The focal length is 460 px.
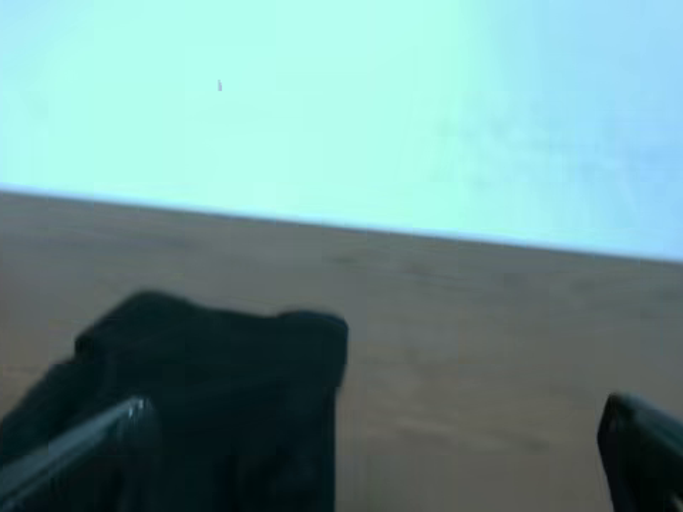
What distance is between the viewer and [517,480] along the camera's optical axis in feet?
0.979

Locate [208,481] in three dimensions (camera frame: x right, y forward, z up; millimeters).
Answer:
(-73, 257, -124)

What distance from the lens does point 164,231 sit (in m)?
0.588

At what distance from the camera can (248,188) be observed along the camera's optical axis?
24.81 inches

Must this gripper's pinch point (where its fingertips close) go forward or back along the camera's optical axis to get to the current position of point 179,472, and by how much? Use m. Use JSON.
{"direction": "forward", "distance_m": 0.162}

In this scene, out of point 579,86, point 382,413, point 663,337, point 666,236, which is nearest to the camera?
point 382,413

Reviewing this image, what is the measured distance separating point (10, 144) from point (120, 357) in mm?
484

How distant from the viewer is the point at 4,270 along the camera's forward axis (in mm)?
487

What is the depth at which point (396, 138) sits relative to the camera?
57.6 cm

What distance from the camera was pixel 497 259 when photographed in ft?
1.907

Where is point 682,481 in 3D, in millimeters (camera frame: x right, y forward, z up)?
(52, 67, -35)

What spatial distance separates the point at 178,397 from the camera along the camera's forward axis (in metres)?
0.300

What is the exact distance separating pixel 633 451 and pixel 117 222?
24.76 inches

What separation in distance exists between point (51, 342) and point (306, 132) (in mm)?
355

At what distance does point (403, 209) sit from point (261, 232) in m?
0.189

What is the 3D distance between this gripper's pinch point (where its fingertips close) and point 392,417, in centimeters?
26.2

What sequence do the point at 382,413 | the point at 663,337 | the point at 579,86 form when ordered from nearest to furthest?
the point at 382,413 < the point at 663,337 < the point at 579,86

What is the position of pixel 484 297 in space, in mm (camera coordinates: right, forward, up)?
(157, 498, -46)

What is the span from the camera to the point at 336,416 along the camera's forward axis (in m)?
0.338

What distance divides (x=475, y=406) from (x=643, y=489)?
0.960 feet

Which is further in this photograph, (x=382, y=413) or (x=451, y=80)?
(x=451, y=80)

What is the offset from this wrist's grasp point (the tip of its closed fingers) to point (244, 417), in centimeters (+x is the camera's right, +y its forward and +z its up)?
(-6.7, 20.4, -6.9)

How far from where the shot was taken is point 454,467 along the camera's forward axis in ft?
1.004

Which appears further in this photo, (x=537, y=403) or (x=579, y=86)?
(x=579, y=86)

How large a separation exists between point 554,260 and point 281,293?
35.9 cm

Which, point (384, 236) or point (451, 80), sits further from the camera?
point (384, 236)

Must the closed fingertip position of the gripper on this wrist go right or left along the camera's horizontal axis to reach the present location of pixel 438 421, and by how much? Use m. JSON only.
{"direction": "right", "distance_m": 0.068}
